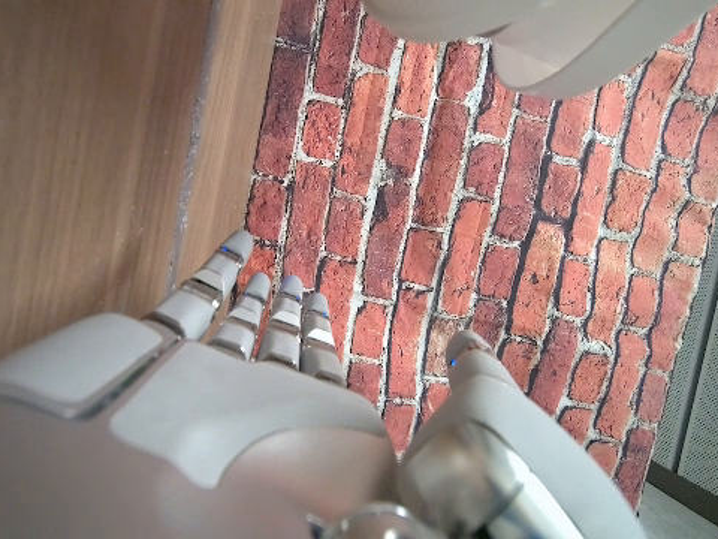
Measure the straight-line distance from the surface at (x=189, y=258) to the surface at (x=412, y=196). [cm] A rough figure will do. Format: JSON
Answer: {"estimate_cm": 38}
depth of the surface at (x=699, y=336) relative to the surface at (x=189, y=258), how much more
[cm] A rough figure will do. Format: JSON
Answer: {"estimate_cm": 93}
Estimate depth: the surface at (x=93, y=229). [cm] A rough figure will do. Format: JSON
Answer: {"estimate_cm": 15}
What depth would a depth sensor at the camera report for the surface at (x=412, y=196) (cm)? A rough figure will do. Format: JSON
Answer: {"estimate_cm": 56}
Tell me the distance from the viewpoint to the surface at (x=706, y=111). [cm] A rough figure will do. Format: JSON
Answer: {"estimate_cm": 64}
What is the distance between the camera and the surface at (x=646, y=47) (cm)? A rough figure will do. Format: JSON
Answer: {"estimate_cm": 12}
